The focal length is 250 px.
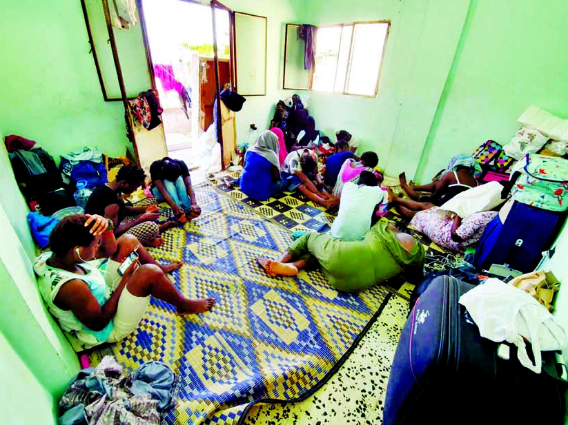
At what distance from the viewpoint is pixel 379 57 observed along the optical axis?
381 cm

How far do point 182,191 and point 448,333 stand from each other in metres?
2.46

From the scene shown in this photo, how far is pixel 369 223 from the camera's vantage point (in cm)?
219

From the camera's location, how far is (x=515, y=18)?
2685 mm

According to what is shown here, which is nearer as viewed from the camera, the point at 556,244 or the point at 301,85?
the point at 556,244

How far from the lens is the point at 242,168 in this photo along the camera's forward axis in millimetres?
3961

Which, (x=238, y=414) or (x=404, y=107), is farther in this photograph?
(x=404, y=107)

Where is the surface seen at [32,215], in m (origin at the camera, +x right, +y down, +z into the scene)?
(-2.06, 0.03, 2.03)

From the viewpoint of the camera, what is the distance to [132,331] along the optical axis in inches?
56.5

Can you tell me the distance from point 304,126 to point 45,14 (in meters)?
3.61

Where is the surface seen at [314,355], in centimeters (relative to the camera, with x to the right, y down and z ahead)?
(17, 82, 145)

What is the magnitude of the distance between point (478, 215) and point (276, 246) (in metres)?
1.81

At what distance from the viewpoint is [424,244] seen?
2.57 m

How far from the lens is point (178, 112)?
5722 mm

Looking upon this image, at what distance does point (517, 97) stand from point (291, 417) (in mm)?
3778

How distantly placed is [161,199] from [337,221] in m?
1.88

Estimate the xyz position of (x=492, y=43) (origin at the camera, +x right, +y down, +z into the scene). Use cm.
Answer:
(233, -190, 286)

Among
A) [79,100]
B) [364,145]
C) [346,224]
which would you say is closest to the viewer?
[346,224]

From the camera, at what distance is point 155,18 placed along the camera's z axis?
160 inches

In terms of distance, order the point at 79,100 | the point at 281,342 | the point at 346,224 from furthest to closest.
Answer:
1. the point at 79,100
2. the point at 346,224
3. the point at 281,342

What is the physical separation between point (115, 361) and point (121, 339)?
0.21 metres

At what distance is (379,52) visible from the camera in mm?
3802

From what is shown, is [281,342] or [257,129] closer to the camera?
[281,342]
